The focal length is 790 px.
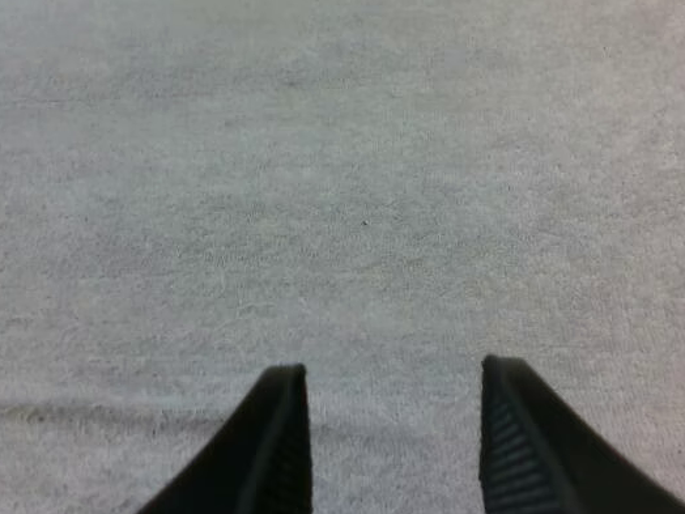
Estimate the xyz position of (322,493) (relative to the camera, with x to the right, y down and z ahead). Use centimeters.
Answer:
(-0.9, 10.5, 35.6)

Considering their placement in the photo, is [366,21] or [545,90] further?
[366,21]

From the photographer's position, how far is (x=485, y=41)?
0.567 m

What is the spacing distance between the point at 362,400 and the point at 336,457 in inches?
1.23

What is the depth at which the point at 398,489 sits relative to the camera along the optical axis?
13.87 inches

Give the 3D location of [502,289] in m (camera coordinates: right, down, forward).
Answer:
(0.084, 0.017, 0.417)

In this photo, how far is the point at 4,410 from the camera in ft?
1.348

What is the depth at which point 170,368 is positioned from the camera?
16.30 inches

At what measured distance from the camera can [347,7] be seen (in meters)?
0.624

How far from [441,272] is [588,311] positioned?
0.079m

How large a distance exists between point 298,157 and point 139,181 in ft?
0.345

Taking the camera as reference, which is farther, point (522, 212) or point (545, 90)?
point (545, 90)

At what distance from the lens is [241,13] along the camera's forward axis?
2.108ft

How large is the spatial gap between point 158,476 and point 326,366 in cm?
9.4

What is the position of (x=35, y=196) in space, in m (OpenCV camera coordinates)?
(-0.200, -0.039, 0.523)

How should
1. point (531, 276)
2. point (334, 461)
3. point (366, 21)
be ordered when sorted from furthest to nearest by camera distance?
point (366, 21) → point (531, 276) → point (334, 461)

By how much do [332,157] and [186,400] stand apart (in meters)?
0.188

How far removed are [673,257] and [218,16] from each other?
405 mm

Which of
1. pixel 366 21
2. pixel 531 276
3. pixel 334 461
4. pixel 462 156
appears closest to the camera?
pixel 334 461

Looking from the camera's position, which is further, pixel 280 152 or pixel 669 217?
pixel 280 152

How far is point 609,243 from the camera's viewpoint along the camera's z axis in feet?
1.400

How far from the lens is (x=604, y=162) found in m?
0.468

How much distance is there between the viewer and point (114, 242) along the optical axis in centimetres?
48.4
